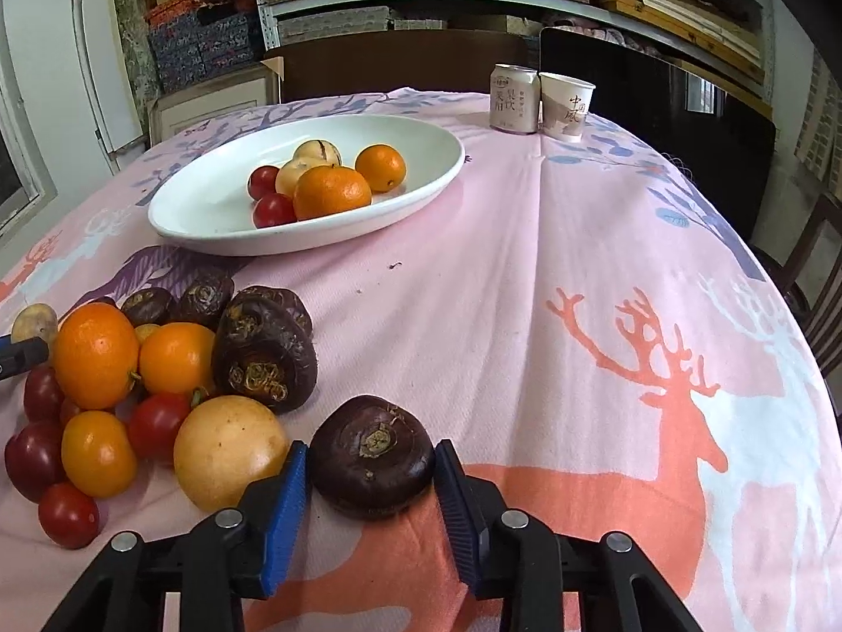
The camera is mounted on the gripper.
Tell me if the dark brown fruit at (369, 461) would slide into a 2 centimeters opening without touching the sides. nope
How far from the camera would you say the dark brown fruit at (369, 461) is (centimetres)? 11.0
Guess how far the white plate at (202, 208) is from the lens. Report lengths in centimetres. 26.7
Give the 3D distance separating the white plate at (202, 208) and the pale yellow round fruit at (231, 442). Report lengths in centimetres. 24.5
